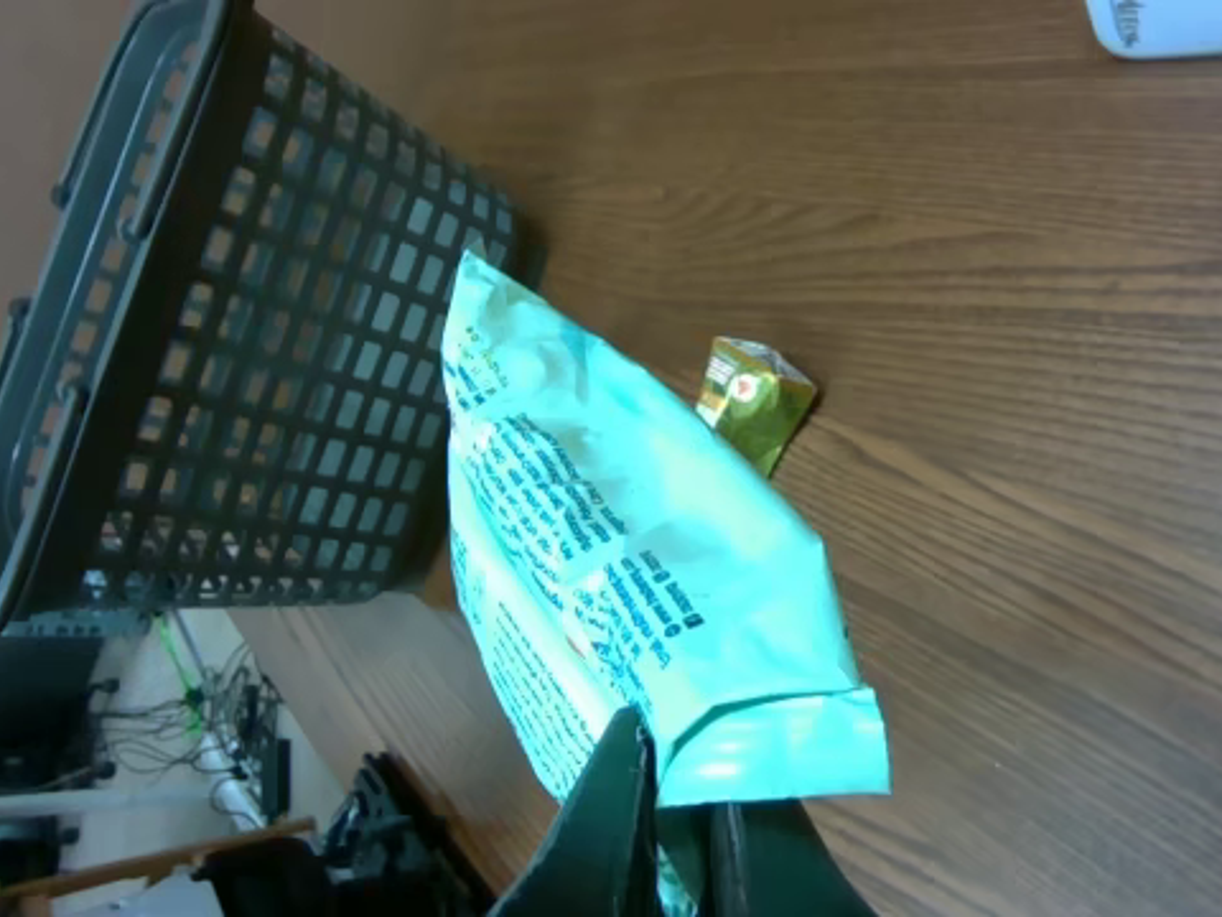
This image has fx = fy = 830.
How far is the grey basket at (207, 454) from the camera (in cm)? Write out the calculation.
Physical size: about 35.6 cm
Edge pixels: (169, 605), (339, 74)
Size in pixels = sqrt((339 - 169)^2 + (605 - 74)^2) = 558 px
Depth = focal length * physical size / size in pixels = 830 * 35.6 / 558 = 53.0 cm
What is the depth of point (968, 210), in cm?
43.4
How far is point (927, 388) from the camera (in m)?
0.426
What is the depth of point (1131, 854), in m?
0.319
